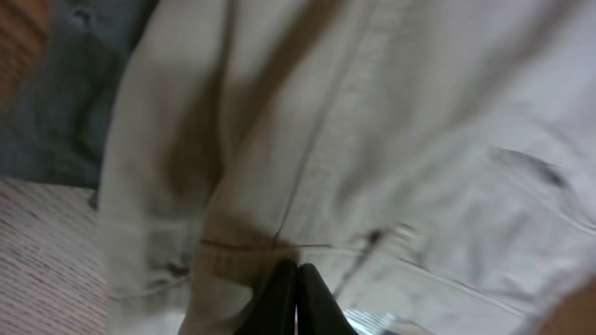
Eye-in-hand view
<question>Work out how far point (320, 288) is from point (304, 274). In centimeters, please. Round it.</question>
<answer>1</answer>
<question>camera to point (304, 274) distance pls
In centimeters, please. Round it.</question>
<answer>8</answer>
<question>Work out how far point (320, 288) is from the camera's viewpoint. In centimeters, please. Round it.</question>
<answer>7</answer>
